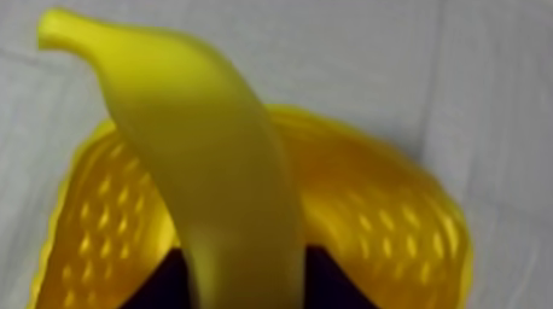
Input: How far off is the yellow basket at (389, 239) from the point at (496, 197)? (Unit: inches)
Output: roughly 4.8 in
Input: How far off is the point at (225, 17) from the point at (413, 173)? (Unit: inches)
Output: roughly 7.1 in
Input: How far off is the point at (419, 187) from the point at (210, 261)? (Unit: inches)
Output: roughly 4.7 in
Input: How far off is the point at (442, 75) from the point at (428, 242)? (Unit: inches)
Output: roughly 6.1 in
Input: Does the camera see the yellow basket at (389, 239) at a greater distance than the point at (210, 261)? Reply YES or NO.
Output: YES
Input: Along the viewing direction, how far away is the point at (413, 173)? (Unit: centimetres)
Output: It's 19.7 cm away.
